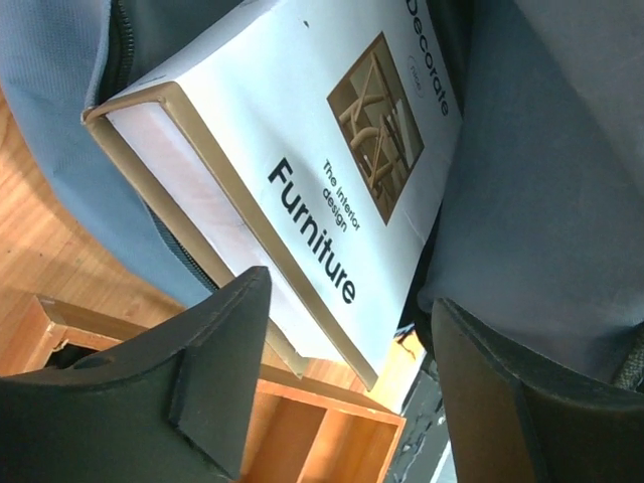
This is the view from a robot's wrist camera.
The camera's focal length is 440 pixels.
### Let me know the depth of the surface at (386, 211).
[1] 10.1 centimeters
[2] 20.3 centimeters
[2]

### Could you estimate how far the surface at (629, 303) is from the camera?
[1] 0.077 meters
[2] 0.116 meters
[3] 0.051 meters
[2]

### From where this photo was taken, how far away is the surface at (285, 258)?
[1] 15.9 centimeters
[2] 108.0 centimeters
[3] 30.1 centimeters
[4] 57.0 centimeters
[1]

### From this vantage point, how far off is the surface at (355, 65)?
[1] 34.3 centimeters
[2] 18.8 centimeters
[2]

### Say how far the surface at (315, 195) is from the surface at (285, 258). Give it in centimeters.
2.8 centimeters

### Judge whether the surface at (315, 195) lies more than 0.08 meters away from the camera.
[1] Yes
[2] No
[1]

